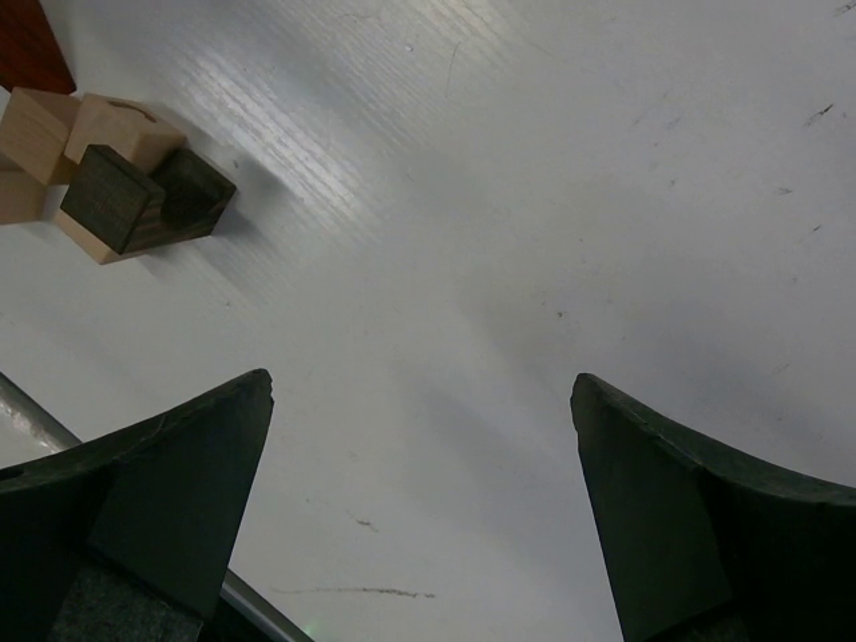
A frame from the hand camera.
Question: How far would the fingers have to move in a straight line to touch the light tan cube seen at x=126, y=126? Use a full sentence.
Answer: From the end effector fingertips to the light tan cube seen at x=126, y=126 it is 0.172 m.

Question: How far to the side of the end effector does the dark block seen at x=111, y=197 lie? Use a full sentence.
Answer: Measured left/right from the fingertips, the dark block seen at x=111, y=197 sits 0.116 m to the left.

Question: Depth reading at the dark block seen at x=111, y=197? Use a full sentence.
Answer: Along the camera's viewing axis, the dark block seen at x=111, y=197 is 0.192 m out.

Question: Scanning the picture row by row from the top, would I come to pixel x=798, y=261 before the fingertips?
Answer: Yes.

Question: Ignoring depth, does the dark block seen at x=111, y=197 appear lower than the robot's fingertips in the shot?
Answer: No.

